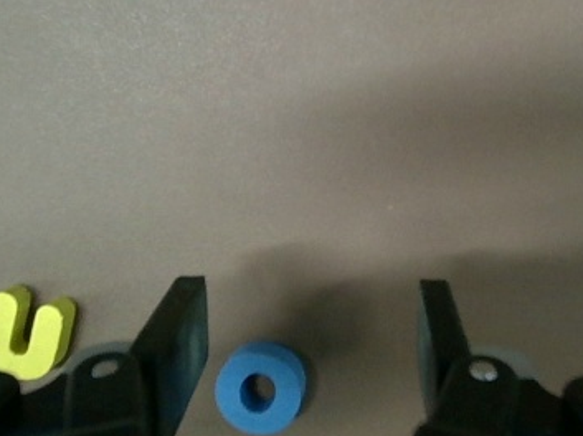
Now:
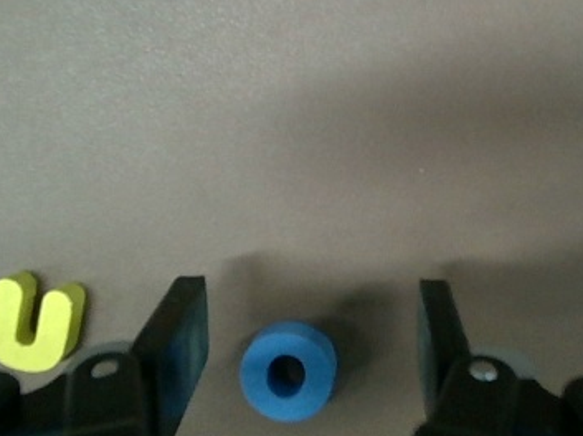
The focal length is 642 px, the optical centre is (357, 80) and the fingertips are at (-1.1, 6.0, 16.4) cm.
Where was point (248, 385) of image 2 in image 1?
[222, 400]
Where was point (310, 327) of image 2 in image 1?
[281, 347]
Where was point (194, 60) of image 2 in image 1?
[184, 96]
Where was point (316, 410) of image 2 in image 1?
[285, 425]
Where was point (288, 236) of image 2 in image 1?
[286, 242]
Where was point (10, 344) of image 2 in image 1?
[5, 353]
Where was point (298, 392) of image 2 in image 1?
[268, 407]
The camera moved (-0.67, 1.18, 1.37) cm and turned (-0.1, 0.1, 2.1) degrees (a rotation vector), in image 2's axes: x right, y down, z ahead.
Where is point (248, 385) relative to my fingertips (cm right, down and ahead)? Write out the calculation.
Same point in image 1: (222, 400)
Lens distortion: small, but the parallax is too slight for a reliable depth
Estimated depth ~ 16.8 cm
Right of the camera = (x - centre x) * depth / focal length = (248 - 357) * 16.8 / 642 = -2.9 cm
Down from the camera = (y - centre y) * depth / focal length = (385 - 80) * 16.8 / 642 = 8.0 cm
Offset = (right, down, depth) - fingertips = (-2.9, 8.0, 16.8) - (-1.1, 6.0, 16.4) = (-1.8, 2.0, 0.4) cm
Would closing now pinch that exact spot? no
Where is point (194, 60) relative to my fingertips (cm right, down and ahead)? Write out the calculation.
Same point in image 1: (184, 96)
Lens distortion: small
Without the rotation = (184, 96) rotated by (0.1, -0.1, -2.1) degrees = (183, 101)
Parallax in y = 101 - 60 = 41 px
Pixels from centre = 101 - 80 = 21 px
Depth = (focal length * move down - pixels from centre * move ahead) / parallax = (642 * 1.18 - 21 * 1.37) / 41 = (757.56 - 28.77) / 41 = 728.79 / 41 = 17.8 cm
Right of the camera = (x - centre x) * depth / focal length = (194 - 357) * 17.8 / 642 = -4.5 cm
Down from the camera = (y - centre y) * depth / focal length = (60 - 80) * 17.8 / 642 = -0.6 cm
Offset = (right, down, depth) - fingertips = (-4.5, -0.6, 17.8) - (-1.1, 6.0, 16.4) = (-3.4, -6.6, 1.4) cm
Would closing now pinch that exact spot? no
